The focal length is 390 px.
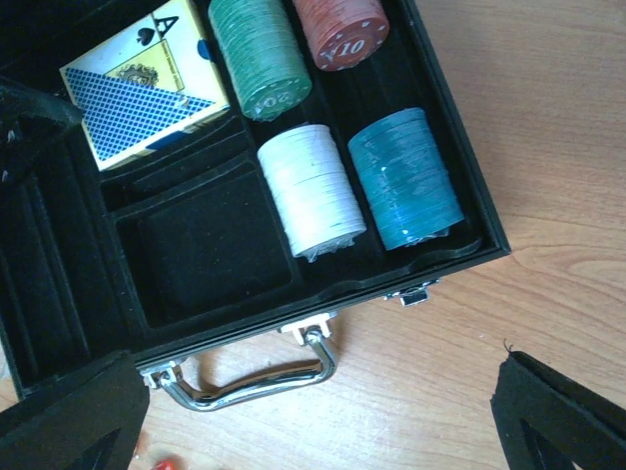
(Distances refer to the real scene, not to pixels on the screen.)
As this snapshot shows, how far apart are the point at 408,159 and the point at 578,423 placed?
0.410 feet

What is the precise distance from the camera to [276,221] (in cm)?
20.6

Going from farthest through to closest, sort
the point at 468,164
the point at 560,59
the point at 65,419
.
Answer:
1. the point at 560,59
2. the point at 468,164
3. the point at 65,419

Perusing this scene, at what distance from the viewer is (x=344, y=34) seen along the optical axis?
6.95 inches

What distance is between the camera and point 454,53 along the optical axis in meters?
0.204

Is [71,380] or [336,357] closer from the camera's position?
[71,380]

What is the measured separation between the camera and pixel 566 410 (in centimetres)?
6.6

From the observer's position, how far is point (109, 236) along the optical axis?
255 millimetres

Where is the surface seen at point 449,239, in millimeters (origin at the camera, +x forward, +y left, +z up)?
(177, -62, -2)

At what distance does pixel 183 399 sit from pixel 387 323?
12.9 cm

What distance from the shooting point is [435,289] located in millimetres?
210

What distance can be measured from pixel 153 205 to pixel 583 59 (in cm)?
24.2

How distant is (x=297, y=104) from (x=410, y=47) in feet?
0.219

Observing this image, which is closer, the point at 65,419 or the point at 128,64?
the point at 65,419

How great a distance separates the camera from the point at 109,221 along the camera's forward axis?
0.764ft

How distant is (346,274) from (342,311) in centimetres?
4.0

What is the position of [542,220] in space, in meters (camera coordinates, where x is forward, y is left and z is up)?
(0.196, -0.116, 0.007)

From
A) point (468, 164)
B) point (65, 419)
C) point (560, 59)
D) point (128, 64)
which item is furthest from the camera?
point (128, 64)

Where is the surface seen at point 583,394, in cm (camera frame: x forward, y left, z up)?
(6.8, -4.8, -2.8)

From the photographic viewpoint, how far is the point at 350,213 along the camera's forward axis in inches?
7.26

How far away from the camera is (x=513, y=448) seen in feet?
0.274

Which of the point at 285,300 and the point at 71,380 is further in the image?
the point at 285,300

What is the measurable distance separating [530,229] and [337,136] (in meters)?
0.109
